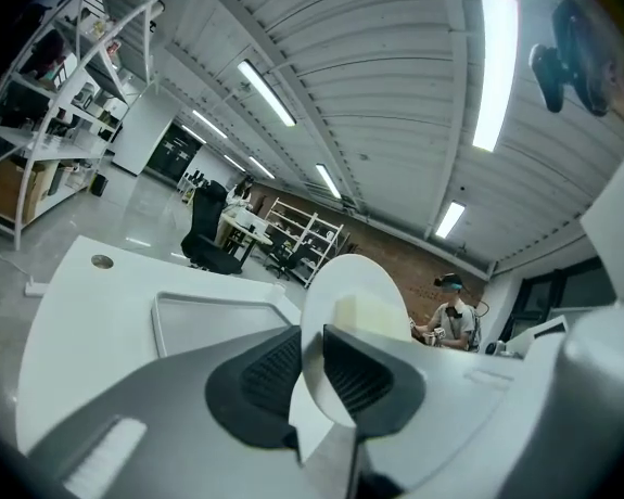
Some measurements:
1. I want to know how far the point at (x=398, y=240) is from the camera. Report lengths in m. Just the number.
4.07
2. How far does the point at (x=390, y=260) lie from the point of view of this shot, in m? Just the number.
4.04
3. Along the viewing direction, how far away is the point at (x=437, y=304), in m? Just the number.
3.26
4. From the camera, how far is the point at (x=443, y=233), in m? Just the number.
2.49
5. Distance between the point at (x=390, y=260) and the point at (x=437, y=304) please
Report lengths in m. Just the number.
1.62
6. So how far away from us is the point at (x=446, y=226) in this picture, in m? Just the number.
2.24
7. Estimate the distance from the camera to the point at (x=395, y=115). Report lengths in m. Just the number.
1.43
